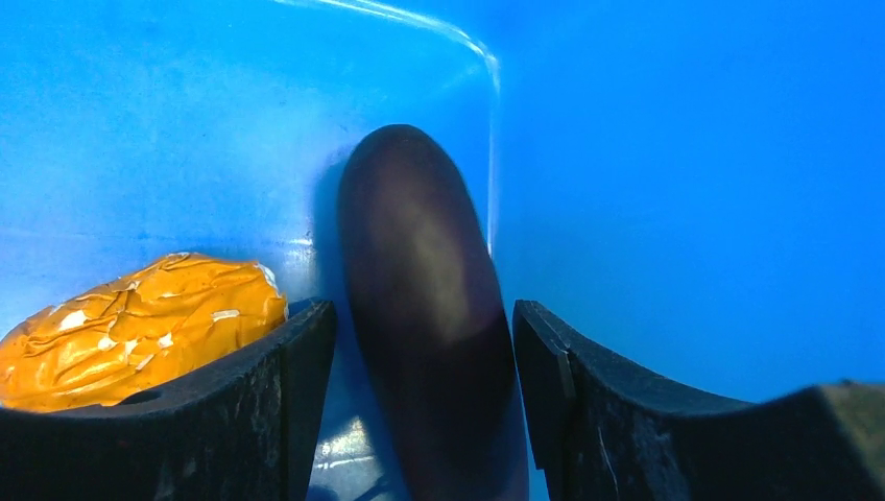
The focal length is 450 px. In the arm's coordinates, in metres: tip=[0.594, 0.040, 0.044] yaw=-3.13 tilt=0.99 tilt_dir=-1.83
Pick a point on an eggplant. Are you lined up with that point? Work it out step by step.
Eggplant: at (431, 329)
Spot straight below the gripper: (425, 309)
Offset right in the image ≈ -0.010 m
Offset up in the image ≈ -0.004 m
Image right, in the arm's axes = (cos(yaw), sin(yaw)) = (cos(-3.13), sin(-3.13)) = (-1.000, -0.012)
Image up, in the arm's axes = (-sin(yaw), cos(yaw)) = (0.012, -1.000)
Move = offset right · image right + offset up · image up = -0.010 · (-1.000, -0.012) + (-0.004) · (0.012, -1.000) = (0.010, 0.004) m
Goal = tip + move = (0.594, 0.040) + (0.010, 0.004) = (0.604, 0.044) m
Length of the move = √(0.010² + 0.004²) = 0.011 m
Lined up (within 0.02 m)? 0.011 < 0.02, so yes
